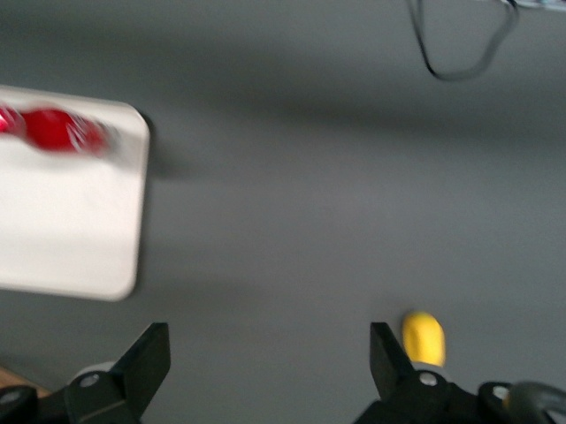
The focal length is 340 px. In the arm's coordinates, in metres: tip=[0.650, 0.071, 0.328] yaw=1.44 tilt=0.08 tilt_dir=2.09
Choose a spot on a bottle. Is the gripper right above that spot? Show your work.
Bottle: at (49, 128)
Where the gripper would land: (267, 231)
Gap right in the image ≈ -0.215 m
Gap up in the image ≈ 0.127 m
Image right, in the arm's axes = (cos(yaw), sin(yaw)) = (cos(1.44), sin(1.44)) = (0.130, 0.991)
Image up, in the arm's axes = (-sin(yaw), cos(yaw)) = (-0.991, 0.130)
Move = gap right * image right + gap up * image up = -0.215 * (0.130, 0.991) + 0.127 * (-0.991, 0.130) = (-0.154, -0.197) m
Target = tip + move = (0.650, 0.071) + (-0.154, -0.197) = (0.496, -0.126) m
Length of the move = sqrt((-0.154)^2 + (-0.197)^2) = 0.250 m
Lined up (within 0.02 m)? 0.250 >= 0.02, so no
